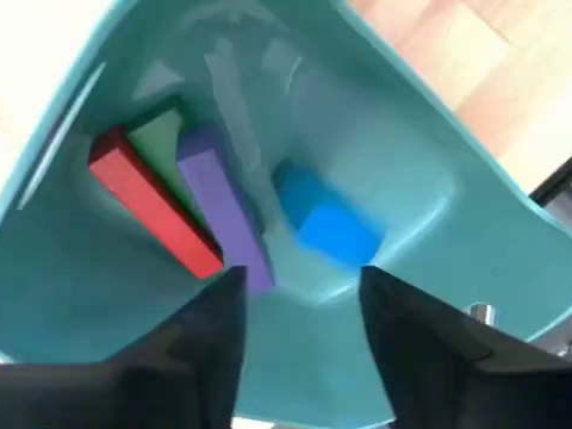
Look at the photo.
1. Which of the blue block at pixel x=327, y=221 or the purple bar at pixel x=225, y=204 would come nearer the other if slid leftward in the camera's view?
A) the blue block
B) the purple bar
A
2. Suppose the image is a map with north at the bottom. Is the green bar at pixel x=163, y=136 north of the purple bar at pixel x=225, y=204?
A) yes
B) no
B
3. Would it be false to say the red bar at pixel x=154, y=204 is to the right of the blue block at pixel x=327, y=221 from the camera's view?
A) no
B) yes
B
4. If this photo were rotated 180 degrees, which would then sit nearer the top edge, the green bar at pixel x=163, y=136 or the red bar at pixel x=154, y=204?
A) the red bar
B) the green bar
A
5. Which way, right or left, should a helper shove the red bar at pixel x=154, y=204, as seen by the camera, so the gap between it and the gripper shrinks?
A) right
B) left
A
